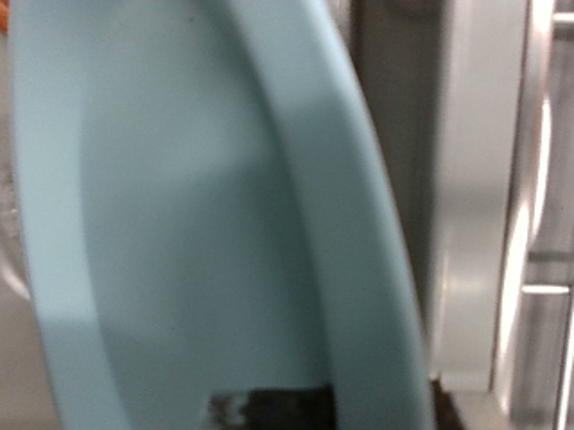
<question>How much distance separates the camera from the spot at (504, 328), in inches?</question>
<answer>4.7 in</answer>
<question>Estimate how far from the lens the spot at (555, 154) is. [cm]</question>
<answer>20.1 cm</answer>
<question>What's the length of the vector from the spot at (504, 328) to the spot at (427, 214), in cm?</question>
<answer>3.1 cm</answer>
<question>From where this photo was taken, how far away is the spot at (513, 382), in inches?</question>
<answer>8.9 in</answer>
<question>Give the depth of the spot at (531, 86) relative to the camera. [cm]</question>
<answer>10.9 cm</answer>
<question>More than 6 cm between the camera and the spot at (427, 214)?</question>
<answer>yep</answer>
